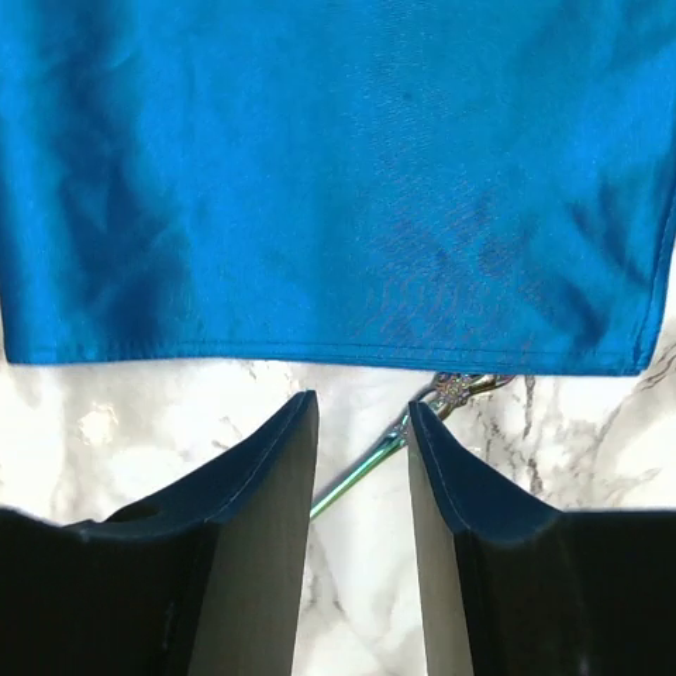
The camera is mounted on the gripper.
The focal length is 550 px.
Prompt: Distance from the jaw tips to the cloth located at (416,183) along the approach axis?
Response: About 9 cm

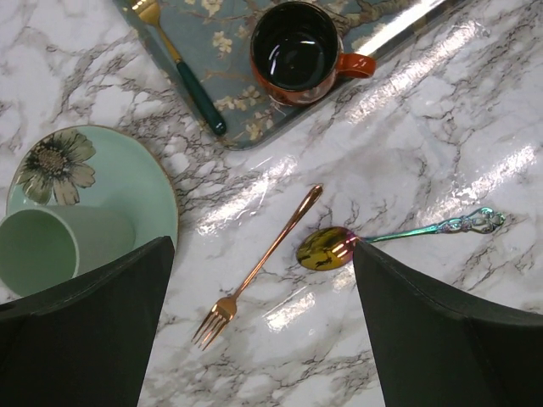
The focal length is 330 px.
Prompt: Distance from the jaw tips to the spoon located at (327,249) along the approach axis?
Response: About 9 cm

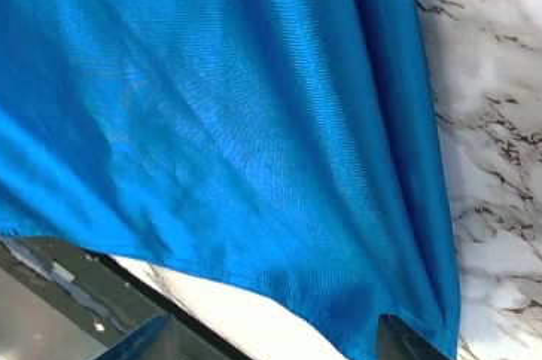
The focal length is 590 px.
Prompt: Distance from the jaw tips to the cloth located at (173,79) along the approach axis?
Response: About 6 cm

